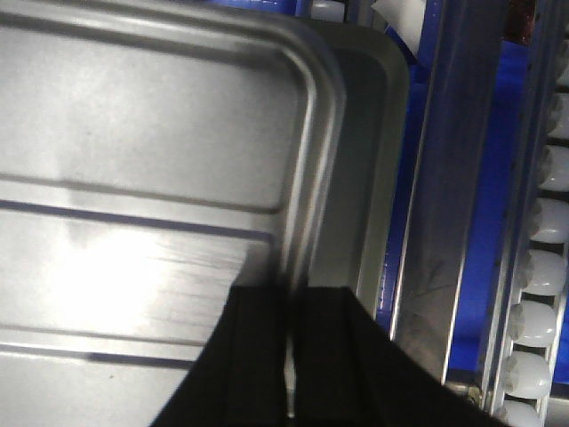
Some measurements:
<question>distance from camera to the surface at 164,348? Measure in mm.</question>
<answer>Approximately 135 mm.</answer>
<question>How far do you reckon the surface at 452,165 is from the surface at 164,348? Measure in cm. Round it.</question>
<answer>Approximately 19 cm.</answer>
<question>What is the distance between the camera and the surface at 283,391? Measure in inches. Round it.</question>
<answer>Approximately 3 in.</answer>
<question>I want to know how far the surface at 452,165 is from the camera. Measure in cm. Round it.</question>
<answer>Approximately 26 cm.</answer>
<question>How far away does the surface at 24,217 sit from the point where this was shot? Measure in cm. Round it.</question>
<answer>Approximately 12 cm.</answer>
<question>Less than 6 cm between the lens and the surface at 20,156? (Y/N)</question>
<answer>N.</answer>
